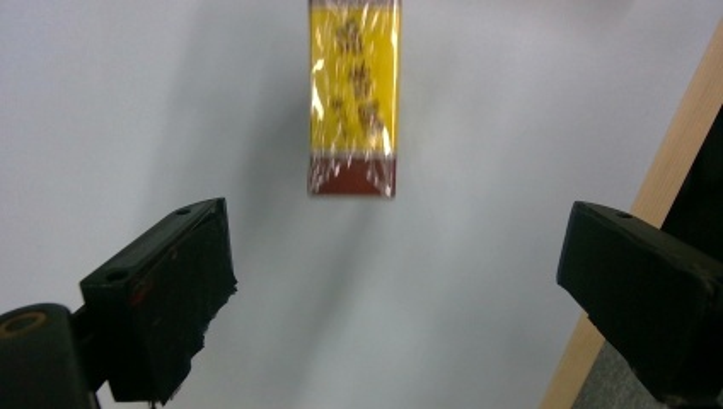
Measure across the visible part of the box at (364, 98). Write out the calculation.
Physical span ≈ 2.2 cm
Edges: (311, 98), (398, 99)
Span in the image = √((398 - 311)² + (99 - 98)²) = 87 px
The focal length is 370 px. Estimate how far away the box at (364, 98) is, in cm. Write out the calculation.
Distance from the camera = focal length · physical span / span in the image = 370 · 2.2 / 87 = 9.4 cm
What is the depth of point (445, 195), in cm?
21.7
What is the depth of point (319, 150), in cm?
9.5
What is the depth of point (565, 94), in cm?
20.4
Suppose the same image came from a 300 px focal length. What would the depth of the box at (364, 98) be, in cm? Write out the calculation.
Distance from the camera = focal length · physical span / span in the image = 300 · 2.2 / 87 = 7.6 cm
